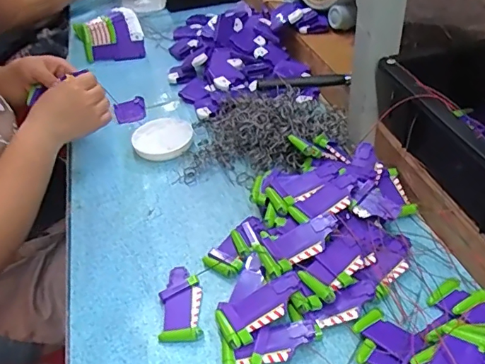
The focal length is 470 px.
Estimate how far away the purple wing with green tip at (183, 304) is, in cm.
50.0
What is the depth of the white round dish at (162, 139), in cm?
73.0
